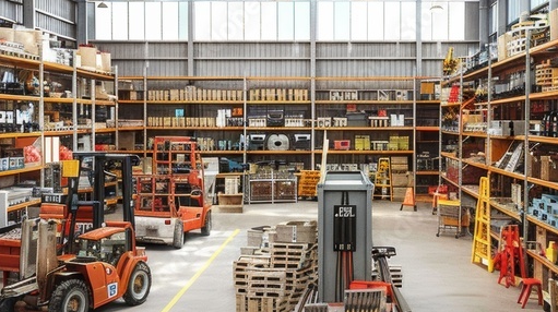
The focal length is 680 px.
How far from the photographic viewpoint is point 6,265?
12.8m

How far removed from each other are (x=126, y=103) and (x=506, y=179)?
15.4m

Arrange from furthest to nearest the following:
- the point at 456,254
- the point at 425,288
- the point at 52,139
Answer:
the point at 52,139 → the point at 456,254 → the point at 425,288

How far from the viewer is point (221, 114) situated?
2590 centimetres

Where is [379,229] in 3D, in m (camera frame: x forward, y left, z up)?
(18.70, -2.80, -2.05)

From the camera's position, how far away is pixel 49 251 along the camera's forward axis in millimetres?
9916

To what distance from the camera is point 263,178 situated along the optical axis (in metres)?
24.8

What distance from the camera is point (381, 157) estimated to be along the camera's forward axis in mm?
26479

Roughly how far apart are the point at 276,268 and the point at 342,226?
1.69m

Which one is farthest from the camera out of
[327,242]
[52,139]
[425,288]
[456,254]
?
[52,139]

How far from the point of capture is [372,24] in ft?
88.6

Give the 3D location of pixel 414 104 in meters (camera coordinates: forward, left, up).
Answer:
(25.34, -5.12, 1.96)

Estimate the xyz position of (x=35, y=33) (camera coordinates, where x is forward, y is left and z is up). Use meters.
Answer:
(18.34, 6.39, 3.24)

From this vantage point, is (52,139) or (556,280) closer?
(556,280)

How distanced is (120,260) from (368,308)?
15.0 ft

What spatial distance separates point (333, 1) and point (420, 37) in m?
3.77

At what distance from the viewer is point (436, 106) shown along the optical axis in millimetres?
26096

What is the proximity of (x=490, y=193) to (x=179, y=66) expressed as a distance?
15.6 meters

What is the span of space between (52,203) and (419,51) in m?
16.4

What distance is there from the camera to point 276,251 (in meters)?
10.9

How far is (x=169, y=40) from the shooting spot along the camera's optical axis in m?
27.5

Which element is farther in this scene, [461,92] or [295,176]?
[295,176]

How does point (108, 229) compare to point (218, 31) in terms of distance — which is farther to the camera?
point (218, 31)
